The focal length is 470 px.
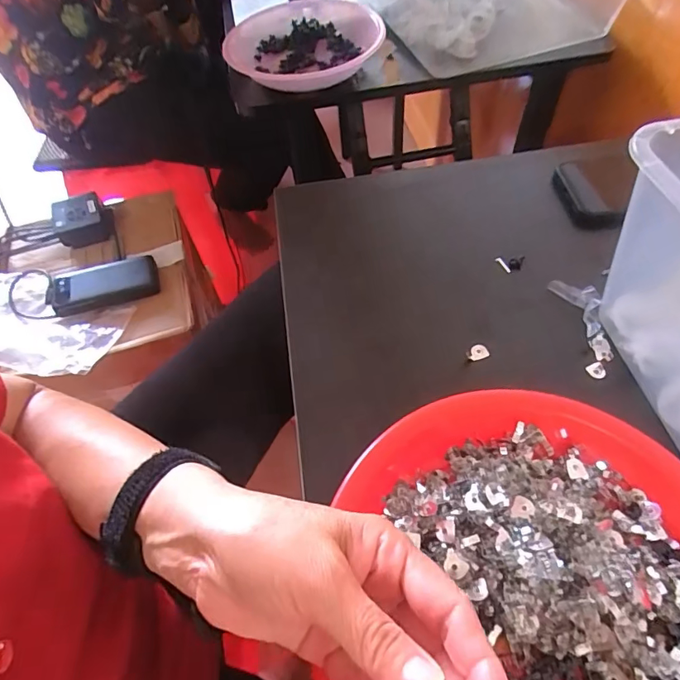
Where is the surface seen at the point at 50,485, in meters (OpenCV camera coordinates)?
(-0.169, 0.084, 0.284)

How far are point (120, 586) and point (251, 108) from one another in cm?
49.8

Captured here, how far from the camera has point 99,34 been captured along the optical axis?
2.260ft

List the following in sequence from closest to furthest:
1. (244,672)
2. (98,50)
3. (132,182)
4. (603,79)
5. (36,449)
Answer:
(36,449)
(244,672)
(603,79)
(98,50)
(132,182)

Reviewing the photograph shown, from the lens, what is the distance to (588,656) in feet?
0.792

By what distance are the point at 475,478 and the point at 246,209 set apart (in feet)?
3.041

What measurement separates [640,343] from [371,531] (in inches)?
9.50

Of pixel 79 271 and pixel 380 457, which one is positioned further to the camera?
pixel 79 271

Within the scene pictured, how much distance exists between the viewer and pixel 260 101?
53.6 cm

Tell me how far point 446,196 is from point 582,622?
1.089 ft

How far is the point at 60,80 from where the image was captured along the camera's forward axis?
72.8 cm

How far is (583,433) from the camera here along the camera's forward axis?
0.296 meters

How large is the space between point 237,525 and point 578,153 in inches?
18.03

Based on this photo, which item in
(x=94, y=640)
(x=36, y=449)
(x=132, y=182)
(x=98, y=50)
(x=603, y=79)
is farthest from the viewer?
(x=132, y=182)

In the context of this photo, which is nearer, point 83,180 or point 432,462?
point 432,462

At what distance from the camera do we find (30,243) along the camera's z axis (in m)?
0.773

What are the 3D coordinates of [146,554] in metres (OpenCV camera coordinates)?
(-0.096, 0.106, 0.241)

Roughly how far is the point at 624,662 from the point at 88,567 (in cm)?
28.9

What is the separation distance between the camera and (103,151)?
818 mm

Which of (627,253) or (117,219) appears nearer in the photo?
(627,253)

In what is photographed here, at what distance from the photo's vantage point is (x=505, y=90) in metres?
1.048

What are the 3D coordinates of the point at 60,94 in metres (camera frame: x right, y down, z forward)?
(-0.445, -0.393, 0.741)

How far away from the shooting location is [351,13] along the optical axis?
1.901 feet
